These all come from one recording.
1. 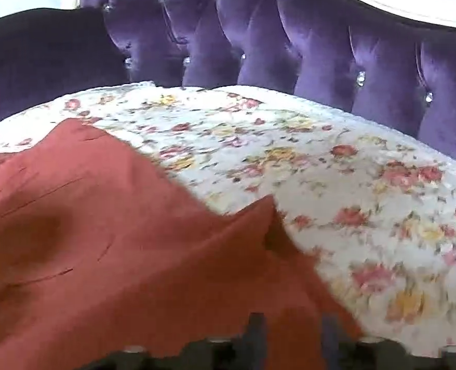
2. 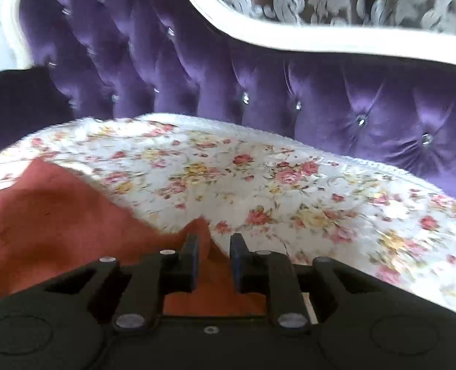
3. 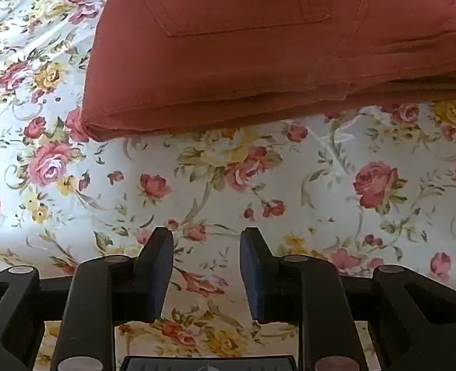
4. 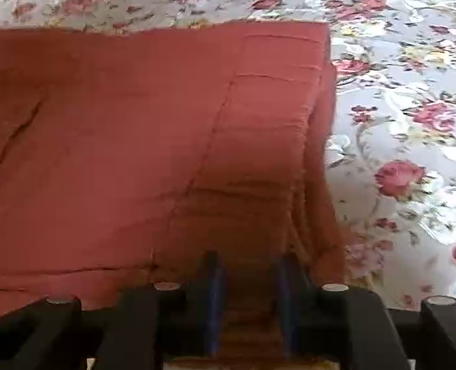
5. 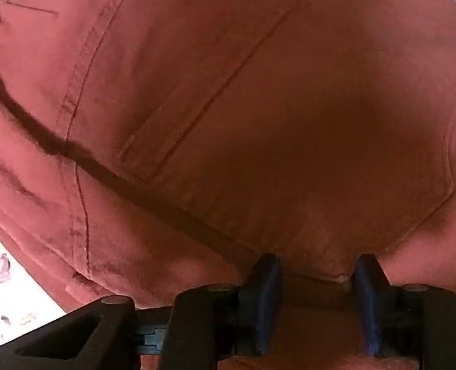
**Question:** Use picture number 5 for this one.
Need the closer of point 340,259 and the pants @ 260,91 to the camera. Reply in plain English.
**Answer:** Point 340,259 is the nearer one.

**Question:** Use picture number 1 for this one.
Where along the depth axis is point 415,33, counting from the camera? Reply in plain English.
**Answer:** Looks like 15 inches.

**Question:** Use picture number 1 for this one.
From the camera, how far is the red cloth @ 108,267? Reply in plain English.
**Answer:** The camera is 10 inches from the red cloth @ 108,267.

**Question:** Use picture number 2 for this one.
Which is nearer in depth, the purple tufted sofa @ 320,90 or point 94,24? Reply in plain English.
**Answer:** Should be the purple tufted sofa @ 320,90.

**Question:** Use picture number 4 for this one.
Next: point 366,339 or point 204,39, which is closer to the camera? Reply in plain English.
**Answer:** Point 366,339 is closer to the camera.

